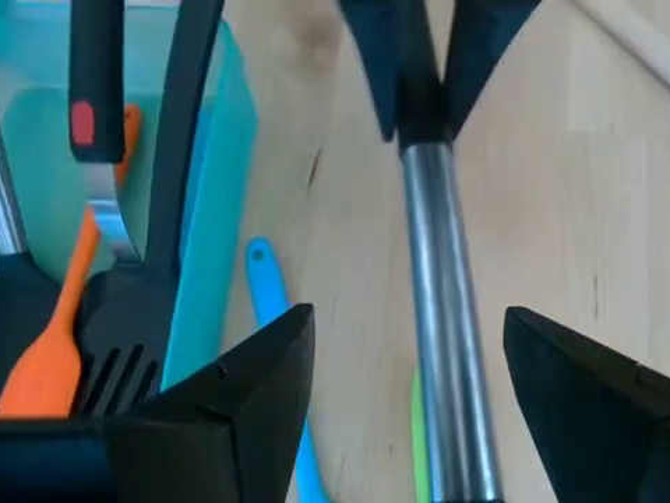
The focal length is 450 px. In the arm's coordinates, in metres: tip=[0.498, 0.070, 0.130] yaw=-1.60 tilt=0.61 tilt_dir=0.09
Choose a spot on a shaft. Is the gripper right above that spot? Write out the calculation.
Shaft: at (443, 322)
Where the gripper would land: (414, 331)
Gap right in the picture: about 0.008 m
Gap up in the picture: about 0.002 m
Picture right, in the arm's axes = (cos(yaw), sin(yaw)) = (cos(-1.60), sin(-1.60)) = (-0.029, -1.000)
Picture up, in the arm's axes = (-sin(yaw), cos(yaw)) = (1.000, -0.029)
Move = gap right * picture right + gap up * picture up = 0.008 * (-0.029, -1.000) + 0.002 * (1.000, -0.029) = (0.002, -0.008) m
New position = tip + move = (0.498, 0.070) + (0.002, -0.008) = (0.500, 0.062) m
Length of the move = sqrt(0.002^2 + (-0.008)^2) = 0.008 m
Lined up (within 0.02 m)? 0.008 < 0.02, so yes
